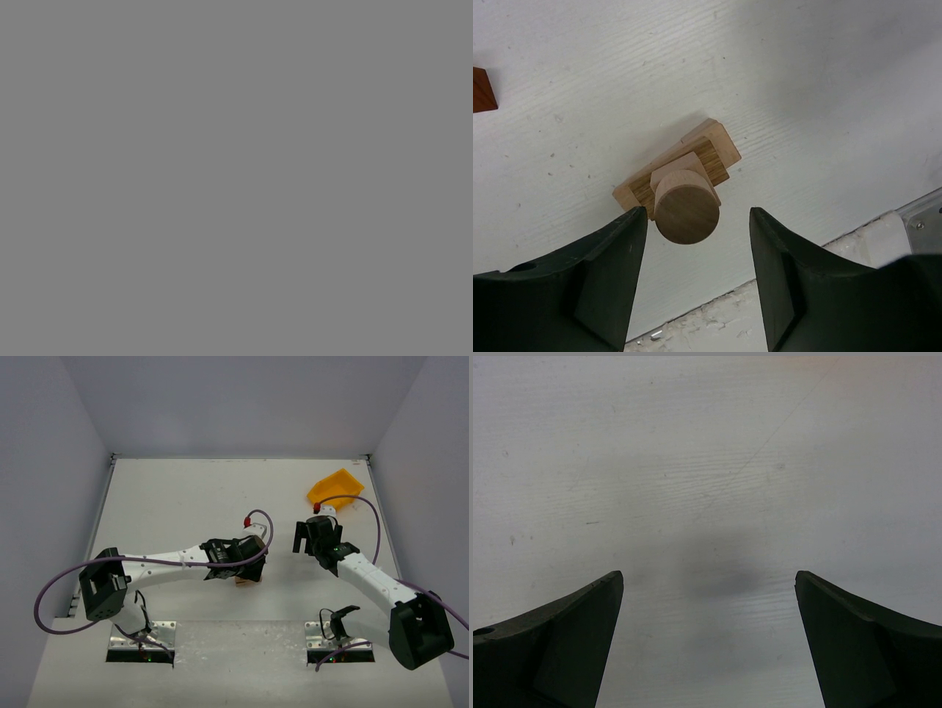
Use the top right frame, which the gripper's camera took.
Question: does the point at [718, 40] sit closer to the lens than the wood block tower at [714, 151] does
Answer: No

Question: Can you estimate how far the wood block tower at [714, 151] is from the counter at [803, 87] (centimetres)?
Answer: 11.1 centimetres

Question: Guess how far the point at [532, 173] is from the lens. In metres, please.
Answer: 0.230 metres

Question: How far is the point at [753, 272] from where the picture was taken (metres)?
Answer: 0.280 metres

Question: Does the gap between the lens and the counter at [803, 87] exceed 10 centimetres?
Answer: Yes

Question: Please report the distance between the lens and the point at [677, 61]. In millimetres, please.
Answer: 224 millimetres

